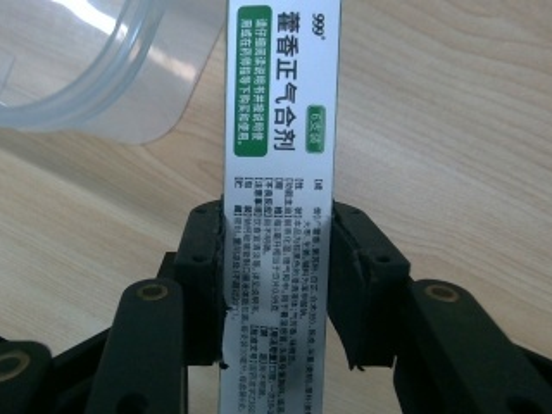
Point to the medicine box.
(282,104)

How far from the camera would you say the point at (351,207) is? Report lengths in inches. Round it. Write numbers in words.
four inches

